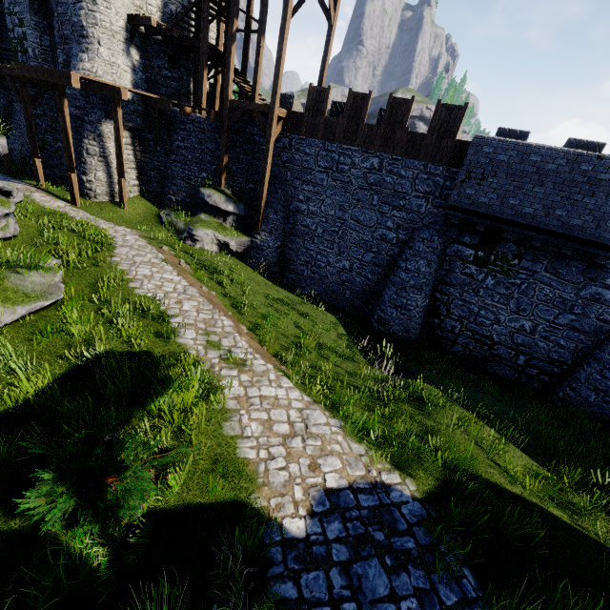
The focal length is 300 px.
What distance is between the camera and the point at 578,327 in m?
11.9

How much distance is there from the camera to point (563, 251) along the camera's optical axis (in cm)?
1119

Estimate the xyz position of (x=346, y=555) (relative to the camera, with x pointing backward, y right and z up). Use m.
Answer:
(-4.18, 0.57, -3.43)

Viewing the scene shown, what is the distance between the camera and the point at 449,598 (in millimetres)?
4012

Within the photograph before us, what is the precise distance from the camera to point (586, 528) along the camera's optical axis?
5520mm

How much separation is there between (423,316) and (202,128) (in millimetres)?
15652

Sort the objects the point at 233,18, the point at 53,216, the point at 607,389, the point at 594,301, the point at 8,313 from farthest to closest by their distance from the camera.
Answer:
1. the point at 233,18
2. the point at 53,216
3. the point at 594,301
4. the point at 607,389
5. the point at 8,313

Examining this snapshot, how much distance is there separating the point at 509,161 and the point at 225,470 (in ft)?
43.8

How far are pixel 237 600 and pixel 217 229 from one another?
1596 centimetres

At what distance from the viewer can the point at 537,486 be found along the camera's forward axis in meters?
6.25

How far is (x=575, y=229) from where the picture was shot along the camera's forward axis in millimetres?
10758

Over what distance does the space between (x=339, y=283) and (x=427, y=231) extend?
5.24m

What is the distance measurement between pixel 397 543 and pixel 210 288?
9.96 metres

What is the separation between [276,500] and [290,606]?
1.20 meters

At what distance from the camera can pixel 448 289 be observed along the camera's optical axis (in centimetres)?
1397

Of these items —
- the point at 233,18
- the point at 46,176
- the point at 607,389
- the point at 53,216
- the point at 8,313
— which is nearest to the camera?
the point at 8,313

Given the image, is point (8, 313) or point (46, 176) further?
point (46, 176)

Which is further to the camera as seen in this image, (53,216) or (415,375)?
(53,216)

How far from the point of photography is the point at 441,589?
408cm

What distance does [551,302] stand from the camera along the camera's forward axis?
39.8 ft

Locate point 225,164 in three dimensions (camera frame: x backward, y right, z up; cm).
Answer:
(-1697, -443, 782)

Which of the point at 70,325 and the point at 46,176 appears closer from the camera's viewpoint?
the point at 70,325

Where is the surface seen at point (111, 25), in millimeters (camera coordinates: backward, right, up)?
(-15680, -9971, 14381)
